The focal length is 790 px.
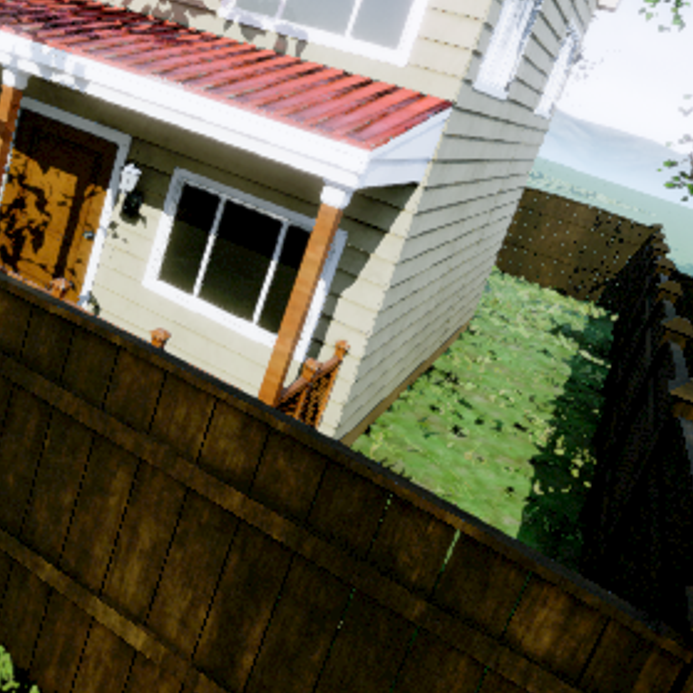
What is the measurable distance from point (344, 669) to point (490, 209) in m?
9.01

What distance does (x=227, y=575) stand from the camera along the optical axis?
13.7ft

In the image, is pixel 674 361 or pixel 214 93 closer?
pixel 214 93

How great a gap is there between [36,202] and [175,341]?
8.06ft

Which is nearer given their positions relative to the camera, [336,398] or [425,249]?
[336,398]

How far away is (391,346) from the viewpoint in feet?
30.0

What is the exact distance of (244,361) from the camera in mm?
8349

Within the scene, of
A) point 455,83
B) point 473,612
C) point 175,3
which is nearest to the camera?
point 473,612

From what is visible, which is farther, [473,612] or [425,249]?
[425,249]

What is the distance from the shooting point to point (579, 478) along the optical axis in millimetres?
10986

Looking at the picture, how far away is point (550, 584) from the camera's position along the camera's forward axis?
367 centimetres

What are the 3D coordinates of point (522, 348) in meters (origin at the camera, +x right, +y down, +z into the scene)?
(3.07, -0.07, 15.88)

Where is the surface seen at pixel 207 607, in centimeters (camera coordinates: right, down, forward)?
(-74, 132, 426)

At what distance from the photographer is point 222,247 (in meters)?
8.20

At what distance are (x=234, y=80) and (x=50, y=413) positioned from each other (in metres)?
3.24

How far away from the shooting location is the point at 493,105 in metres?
8.89

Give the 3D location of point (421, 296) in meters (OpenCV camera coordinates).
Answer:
(0.79, -0.62, 9.60)

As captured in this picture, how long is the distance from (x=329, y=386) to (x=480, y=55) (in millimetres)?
3400

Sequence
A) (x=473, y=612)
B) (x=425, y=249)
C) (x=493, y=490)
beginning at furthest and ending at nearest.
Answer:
1. (x=493, y=490)
2. (x=425, y=249)
3. (x=473, y=612)

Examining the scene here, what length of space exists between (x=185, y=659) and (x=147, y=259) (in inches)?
197

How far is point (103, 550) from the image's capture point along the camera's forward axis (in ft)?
14.5

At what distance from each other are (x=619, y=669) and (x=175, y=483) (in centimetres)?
205

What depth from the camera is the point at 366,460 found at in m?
3.83
